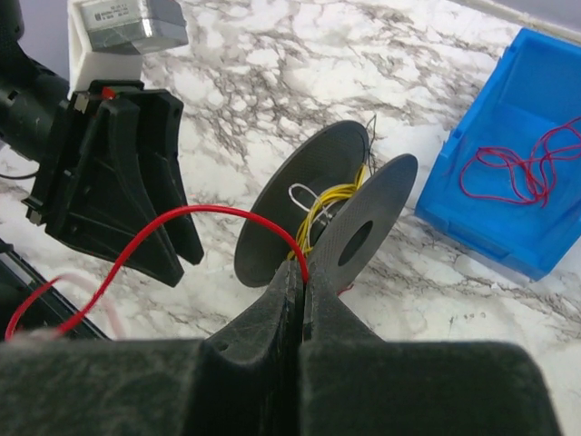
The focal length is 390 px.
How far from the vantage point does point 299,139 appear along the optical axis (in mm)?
564

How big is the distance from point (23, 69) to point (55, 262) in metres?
0.37

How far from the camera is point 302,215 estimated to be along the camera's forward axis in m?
0.37

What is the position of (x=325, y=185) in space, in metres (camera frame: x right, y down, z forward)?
(0.034, -0.031, 0.380)

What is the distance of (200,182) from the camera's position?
566 mm

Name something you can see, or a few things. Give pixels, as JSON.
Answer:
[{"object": "spool", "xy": [373, 218]}, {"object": "red cable", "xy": [158, 221]}]

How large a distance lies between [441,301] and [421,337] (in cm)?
4.8

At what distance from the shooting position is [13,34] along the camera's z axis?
0.791 ft

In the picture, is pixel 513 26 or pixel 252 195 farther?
pixel 513 26

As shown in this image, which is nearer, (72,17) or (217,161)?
(72,17)

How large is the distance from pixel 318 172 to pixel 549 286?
0.983 feet

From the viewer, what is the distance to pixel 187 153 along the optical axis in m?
0.59

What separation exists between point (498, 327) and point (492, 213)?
0.14 meters

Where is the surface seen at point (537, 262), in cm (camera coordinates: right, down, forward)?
(25.3, 4.5, 38.2)

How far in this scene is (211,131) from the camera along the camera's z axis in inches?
23.55

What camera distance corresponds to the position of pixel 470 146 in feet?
1.63

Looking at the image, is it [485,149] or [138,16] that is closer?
[138,16]

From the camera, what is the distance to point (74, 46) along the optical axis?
224 millimetres
